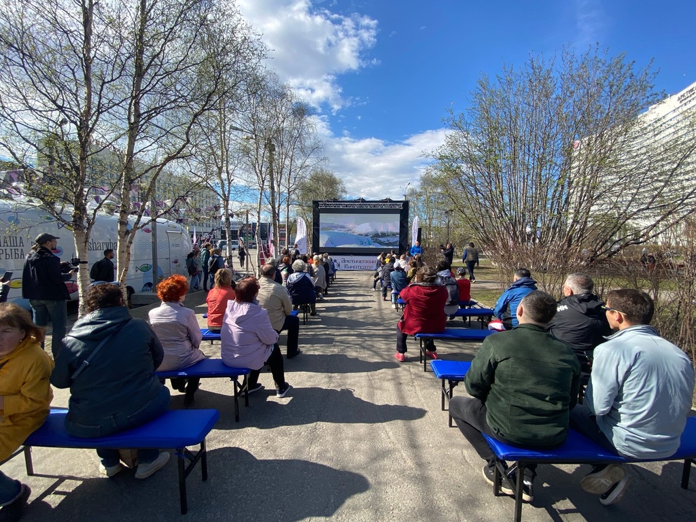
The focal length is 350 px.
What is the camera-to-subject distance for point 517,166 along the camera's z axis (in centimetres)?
1145

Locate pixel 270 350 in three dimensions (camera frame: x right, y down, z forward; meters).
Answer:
(-0.84, 0.98, 3.79)

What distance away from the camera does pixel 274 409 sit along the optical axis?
143 inches

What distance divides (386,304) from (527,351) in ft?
26.7

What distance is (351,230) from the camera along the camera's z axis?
1939cm

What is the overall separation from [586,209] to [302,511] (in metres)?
11.0

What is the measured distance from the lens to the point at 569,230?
10492 mm

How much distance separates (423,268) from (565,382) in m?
3.06

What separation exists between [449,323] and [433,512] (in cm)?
579

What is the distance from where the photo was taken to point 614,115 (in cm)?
983

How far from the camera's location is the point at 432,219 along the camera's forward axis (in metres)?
33.5

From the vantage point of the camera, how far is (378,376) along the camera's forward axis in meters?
4.55

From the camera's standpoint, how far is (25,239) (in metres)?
7.12

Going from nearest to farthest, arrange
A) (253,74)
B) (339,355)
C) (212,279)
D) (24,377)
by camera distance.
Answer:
(24,377) < (339,355) < (253,74) < (212,279)

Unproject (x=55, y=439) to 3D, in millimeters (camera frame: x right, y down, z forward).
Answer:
(-1889, 1152, 2238)

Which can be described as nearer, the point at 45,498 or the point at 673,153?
the point at 45,498

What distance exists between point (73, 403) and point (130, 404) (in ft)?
1.10

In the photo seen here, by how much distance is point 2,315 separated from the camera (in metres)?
2.09

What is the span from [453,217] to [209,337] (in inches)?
444

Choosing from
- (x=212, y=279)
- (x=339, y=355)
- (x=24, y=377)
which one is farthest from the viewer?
(x=212, y=279)

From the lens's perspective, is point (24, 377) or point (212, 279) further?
point (212, 279)

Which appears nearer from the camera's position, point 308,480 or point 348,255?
point 308,480

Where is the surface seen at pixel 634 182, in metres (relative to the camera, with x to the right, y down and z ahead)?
(7.47, -2.05, 9.05)
